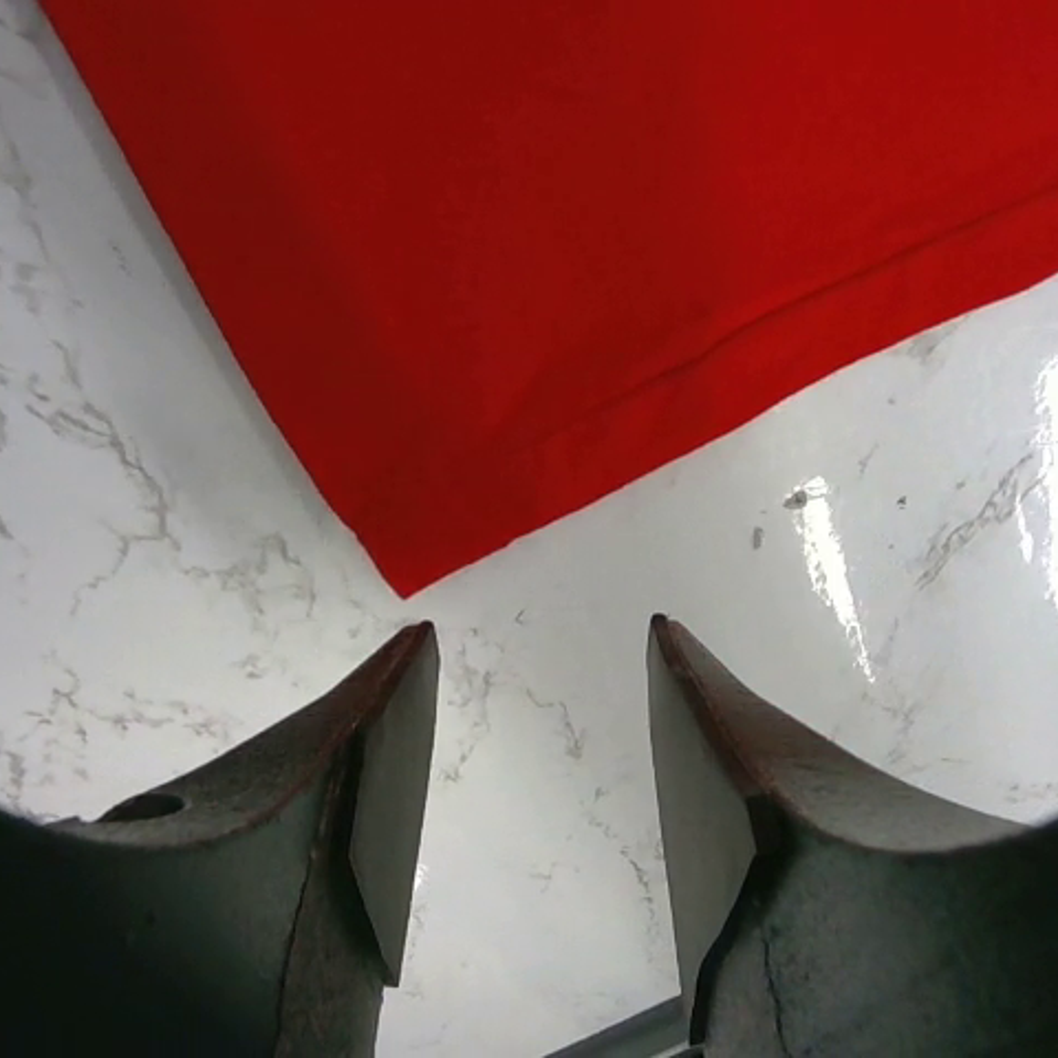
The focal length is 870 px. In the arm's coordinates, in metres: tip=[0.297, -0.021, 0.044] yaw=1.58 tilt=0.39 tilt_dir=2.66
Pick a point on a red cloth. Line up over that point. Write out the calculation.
Red cloth: pixel (514, 247)
Going straight down, the gripper lands at: (509, 543)
Gap right in the image ≈ 0.003 m
Gap up in the image ≈ 0.059 m
Image right, in the arm's axes = (cos(yaw), sin(yaw)) = (cos(1.58), sin(1.58)) = (-0.009, 1.000)
Image up, in the arm's axes = (-sin(yaw), cos(yaw)) = (-1.000, -0.009)
Move = gap right * image right + gap up * image up = 0.003 * (-0.009, 1.000) + 0.059 * (-1.000, -0.009) = (-0.059, 0.002) m
Target = tip + move = (0.297, -0.021) + (-0.059, 0.002) = (0.238, -0.019) m
Length of the move = sqrt((-0.059)^2 + 0.002^2) = 0.059 m
Lined up to begin with (within 0.02 m)? 0.059 >= 0.02, so no
